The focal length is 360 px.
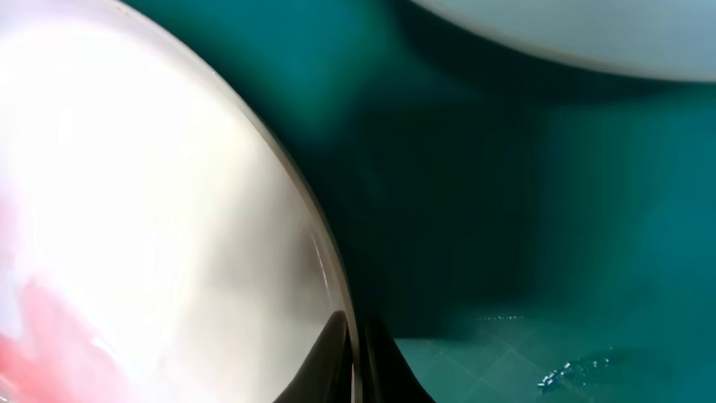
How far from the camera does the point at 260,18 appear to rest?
87 mm

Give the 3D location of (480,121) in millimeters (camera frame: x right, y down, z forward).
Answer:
(28, -18, 82)

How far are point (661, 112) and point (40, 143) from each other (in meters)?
0.16

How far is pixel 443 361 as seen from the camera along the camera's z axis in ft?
0.32

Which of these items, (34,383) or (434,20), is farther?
(34,383)

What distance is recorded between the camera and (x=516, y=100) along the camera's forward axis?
0.08 m

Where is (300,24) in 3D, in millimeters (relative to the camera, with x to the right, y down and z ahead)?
(-13, -42, 85)

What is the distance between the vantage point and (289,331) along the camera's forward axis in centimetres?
10.1

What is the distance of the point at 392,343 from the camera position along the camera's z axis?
74 millimetres

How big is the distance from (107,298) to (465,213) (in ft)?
0.37

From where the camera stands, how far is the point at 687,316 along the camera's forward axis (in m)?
0.08

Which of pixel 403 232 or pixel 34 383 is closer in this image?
pixel 403 232

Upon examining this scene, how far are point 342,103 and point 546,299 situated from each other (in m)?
0.07

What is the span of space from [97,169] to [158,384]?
7.1 cm

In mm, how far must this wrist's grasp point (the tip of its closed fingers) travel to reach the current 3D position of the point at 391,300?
13

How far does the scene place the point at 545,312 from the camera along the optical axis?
8.8 cm

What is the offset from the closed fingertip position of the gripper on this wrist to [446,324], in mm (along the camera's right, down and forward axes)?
(24, -2, 0)

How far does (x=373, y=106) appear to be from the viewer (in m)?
0.09

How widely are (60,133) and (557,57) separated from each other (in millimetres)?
133

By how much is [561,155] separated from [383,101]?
41 mm

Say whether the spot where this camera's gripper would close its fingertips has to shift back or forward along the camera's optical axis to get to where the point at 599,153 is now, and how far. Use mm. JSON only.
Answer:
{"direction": "back", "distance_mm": 18}

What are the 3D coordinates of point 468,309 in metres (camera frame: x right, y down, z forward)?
(0.029, 0.028, 0.092)

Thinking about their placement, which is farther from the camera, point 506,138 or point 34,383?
point 34,383

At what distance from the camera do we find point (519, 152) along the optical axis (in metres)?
0.08

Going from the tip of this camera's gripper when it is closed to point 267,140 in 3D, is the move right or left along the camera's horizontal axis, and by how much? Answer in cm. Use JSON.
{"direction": "left", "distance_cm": 2.2}
